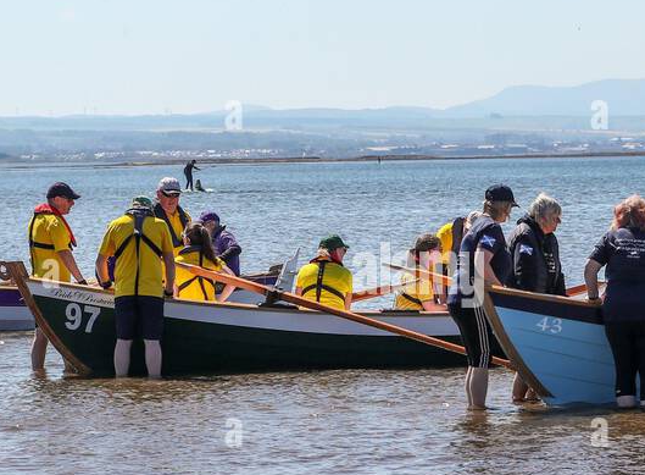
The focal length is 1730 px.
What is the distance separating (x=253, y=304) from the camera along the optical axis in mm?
17790

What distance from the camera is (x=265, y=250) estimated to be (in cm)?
5261

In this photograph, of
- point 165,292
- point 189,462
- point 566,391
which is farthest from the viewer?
point 165,292

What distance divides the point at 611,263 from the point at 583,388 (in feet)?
4.37

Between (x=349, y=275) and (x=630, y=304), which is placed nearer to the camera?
(x=630, y=304)

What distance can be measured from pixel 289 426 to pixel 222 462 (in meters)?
1.74

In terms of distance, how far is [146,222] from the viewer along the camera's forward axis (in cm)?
1673

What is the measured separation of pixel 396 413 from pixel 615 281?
7.22 ft

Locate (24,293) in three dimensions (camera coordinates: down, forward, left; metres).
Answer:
(0.56, 17.42, 2.96)

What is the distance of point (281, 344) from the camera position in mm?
17423

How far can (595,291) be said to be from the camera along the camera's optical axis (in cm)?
1390

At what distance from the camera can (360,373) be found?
17254 mm

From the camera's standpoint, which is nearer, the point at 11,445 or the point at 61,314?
the point at 11,445

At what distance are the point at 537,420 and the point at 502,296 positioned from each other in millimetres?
1056

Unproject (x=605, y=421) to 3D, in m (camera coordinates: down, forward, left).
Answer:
(1.46, 13.63, -2.25)

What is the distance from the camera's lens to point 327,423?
46.4 feet

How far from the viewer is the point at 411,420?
1410 centimetres

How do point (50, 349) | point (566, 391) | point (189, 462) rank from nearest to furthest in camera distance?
point (189, 462), point (566, 391), point (50, 349)

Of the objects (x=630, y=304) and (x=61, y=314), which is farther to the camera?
(x=61, y=314)

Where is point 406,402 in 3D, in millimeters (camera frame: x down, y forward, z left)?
(1450, 15192, -740)

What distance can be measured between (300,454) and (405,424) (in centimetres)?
160

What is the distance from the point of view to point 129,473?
11.9 meters

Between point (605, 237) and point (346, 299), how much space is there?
4627mm
